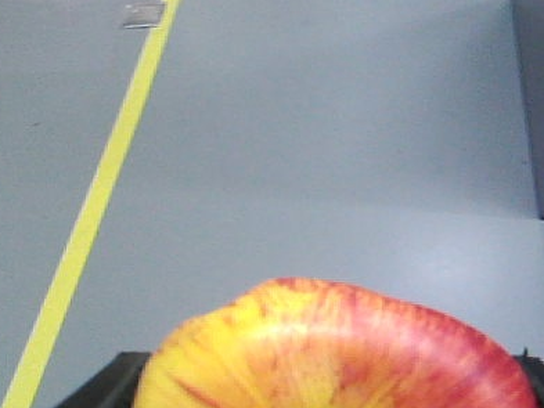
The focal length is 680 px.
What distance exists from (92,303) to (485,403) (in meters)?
1.40

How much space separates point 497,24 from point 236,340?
6.041ft

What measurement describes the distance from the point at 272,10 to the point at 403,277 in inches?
38.72

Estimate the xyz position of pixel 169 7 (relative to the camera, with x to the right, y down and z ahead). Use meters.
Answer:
(-0.296, -0.574, 2.073)

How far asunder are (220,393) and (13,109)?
192.3 centimetres

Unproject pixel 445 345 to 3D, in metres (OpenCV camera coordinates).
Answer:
(0.026, 0.021, 0.100)

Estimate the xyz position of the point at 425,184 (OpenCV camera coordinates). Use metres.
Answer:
(0.334, -0.043, 1.473)

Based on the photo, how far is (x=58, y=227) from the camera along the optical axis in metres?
1.58

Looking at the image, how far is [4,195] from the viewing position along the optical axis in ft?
5.51

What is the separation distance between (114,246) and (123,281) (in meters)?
0.10

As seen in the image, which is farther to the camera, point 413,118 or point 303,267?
point 413,118

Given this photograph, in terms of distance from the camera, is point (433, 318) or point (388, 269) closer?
point (433, 318)

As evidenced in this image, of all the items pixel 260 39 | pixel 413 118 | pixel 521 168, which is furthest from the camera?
pixel 260 39

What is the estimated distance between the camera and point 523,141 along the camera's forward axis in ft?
4.92

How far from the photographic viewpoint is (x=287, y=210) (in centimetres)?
149.6

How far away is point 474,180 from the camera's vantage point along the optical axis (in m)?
1.45

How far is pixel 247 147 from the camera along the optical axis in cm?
164.2

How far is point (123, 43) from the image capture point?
1993mm

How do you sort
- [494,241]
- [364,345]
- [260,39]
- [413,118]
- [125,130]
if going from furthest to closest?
1. [260,39]
2. [125,130]
3. [413,118]
4. [494,241]
5. [364,345]

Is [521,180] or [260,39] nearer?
[521,180]

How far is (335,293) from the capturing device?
106 millimetres

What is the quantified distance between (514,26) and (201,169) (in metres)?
0.87

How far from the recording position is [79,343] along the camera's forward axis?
137.6 cm
